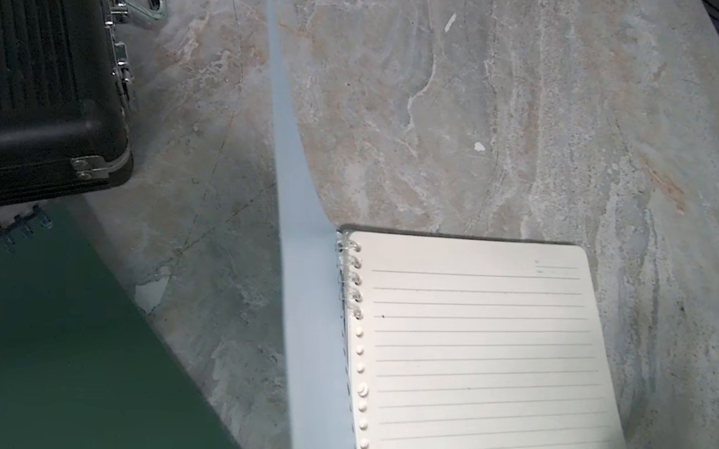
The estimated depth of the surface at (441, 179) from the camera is 30.2 cm.
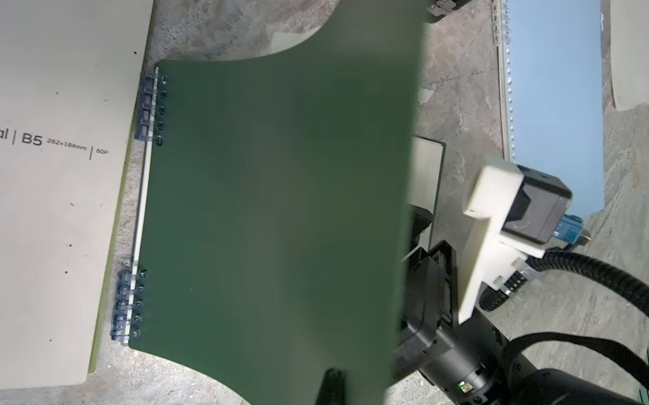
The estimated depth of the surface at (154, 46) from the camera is 21.9 cm.
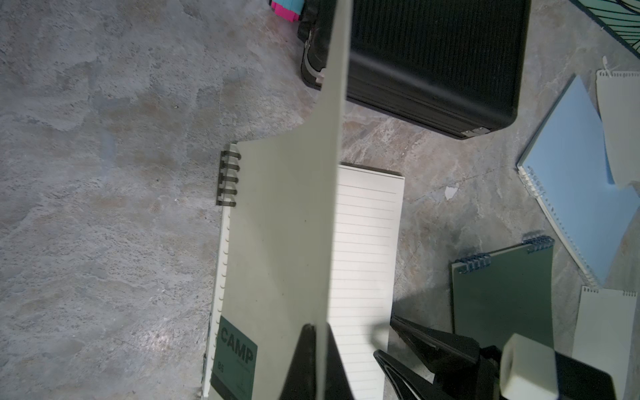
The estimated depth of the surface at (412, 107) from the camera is 21.1 cm.
